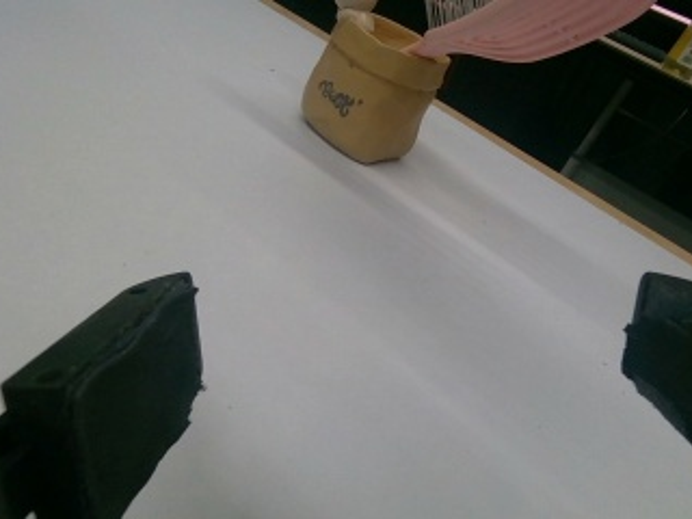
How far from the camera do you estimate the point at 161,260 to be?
0.19 m

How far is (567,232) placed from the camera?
344 millimetres

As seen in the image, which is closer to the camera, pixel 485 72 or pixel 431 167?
pixel 431 167

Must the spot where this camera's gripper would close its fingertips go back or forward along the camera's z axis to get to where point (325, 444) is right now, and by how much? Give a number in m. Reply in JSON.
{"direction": "forward", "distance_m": 0.042}

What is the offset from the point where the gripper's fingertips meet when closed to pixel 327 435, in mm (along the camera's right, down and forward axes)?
(-21, 50, 45)

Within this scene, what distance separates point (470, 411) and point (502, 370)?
0.109ft

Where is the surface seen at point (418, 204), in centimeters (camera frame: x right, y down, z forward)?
(4.7, -3.5, 30.1)

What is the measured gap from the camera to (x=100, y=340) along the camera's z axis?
2.66 inches

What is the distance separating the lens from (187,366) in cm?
8.4

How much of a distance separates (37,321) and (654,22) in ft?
5.42

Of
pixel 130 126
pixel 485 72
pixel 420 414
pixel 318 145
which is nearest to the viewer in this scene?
pixel 420 414

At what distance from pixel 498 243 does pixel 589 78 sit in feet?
4.70

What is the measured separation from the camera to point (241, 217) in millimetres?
232

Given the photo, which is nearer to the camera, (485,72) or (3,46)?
(3,46)

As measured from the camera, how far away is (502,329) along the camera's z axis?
0.23 meters

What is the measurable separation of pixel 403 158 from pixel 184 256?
0.20 metres

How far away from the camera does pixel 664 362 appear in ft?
0.25

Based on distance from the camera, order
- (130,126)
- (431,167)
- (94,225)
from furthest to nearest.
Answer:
1. (431,167)
2. (130,126)
3. (94,225)

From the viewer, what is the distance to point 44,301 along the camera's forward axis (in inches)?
6.42

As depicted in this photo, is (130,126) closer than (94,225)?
No

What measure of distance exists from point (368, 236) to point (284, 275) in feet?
0.20

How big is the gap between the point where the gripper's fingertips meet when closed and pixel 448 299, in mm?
127

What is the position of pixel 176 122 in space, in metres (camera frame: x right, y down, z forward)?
(-0.099, -0.081, 0.282)

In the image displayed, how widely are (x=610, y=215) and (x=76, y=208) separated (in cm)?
42.5

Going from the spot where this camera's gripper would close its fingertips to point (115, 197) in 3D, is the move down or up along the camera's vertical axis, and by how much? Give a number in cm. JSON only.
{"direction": "up", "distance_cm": 3.6}

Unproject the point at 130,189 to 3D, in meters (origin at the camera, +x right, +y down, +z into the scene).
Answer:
(-0.099, -0.032, 0.222)

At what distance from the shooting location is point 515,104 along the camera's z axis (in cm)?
160.8
